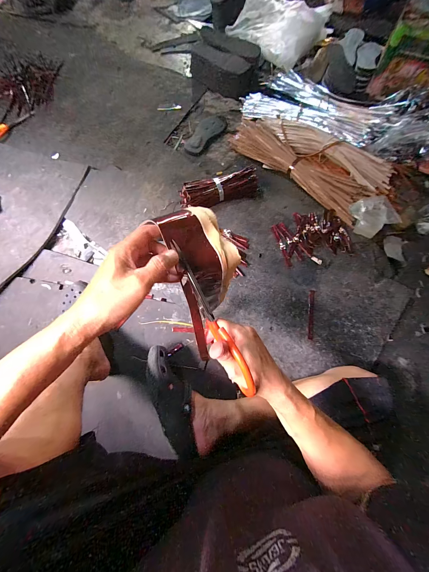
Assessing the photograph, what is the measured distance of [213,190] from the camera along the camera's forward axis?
2.467ft

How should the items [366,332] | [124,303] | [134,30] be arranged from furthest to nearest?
[134,30]
[366,332]
[124,303]

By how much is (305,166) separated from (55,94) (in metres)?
1.103

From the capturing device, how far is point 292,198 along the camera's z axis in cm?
79.3

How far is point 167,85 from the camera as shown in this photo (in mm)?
1023

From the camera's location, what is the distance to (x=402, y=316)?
2.111 feet

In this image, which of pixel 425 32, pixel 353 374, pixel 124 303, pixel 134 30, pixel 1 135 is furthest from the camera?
pixel 134 30

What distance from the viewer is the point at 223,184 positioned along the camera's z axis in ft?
2.466

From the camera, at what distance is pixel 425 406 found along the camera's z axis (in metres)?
0.637

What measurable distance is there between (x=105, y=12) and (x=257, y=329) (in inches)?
68.57

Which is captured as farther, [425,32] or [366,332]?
[425,32]

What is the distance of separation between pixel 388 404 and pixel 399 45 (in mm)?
1151

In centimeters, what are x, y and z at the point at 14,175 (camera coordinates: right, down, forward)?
(-73.7, -40.6, 87.1)

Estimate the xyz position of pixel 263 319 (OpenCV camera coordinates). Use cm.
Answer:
(13.2, 9.1, 64.4)

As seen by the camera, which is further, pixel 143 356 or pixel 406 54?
pixel 406 54

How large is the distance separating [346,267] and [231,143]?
2.013 ft

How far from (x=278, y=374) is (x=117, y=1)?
193.9cm

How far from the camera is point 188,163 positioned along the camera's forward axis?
0.846 m

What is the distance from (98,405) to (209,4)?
174.8 cm

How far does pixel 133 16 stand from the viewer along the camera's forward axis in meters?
1.194

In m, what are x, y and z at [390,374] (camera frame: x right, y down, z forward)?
(0.464, 0.234, 0.625)

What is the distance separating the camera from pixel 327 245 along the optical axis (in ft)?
2.314
